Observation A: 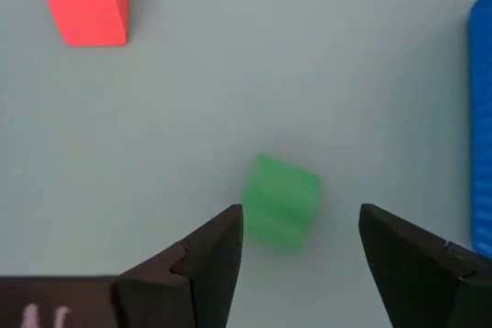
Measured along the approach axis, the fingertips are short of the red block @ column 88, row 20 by five centimetres.
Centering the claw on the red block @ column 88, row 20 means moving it ten centimetres left and seven centimetres up.
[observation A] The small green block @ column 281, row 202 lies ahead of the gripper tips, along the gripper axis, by three centimetres.
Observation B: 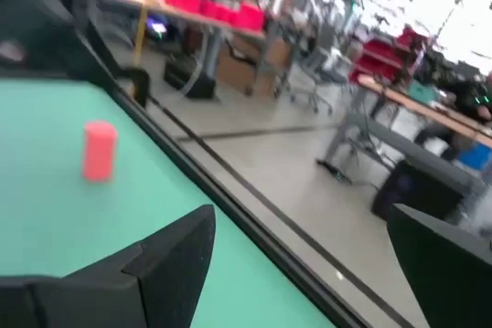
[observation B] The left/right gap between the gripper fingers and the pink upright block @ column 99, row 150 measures nineteen centimetres left.
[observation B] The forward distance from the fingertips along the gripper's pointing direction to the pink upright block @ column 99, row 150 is twenty centimetres.
